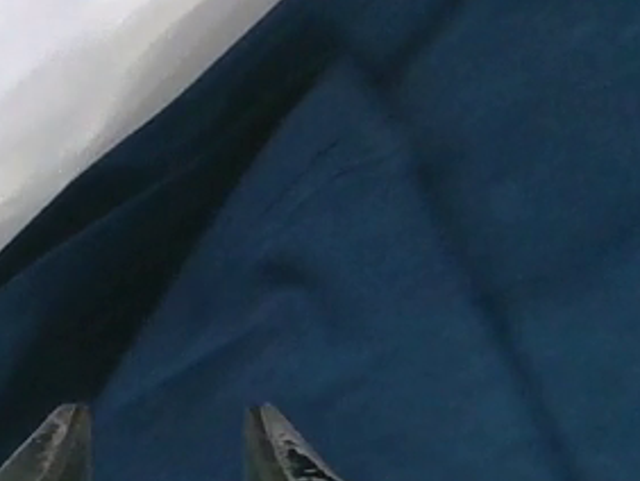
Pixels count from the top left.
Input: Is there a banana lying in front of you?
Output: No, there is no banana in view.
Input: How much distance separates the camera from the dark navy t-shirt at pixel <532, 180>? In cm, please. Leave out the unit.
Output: 20.2
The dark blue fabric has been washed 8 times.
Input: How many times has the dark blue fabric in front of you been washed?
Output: It has been washed 8 times.
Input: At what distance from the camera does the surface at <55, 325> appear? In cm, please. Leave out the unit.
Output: 18.2
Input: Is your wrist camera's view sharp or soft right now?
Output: The view is soft and somewhat blurry, with little fine detail.
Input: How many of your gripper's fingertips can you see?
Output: Two fingertips
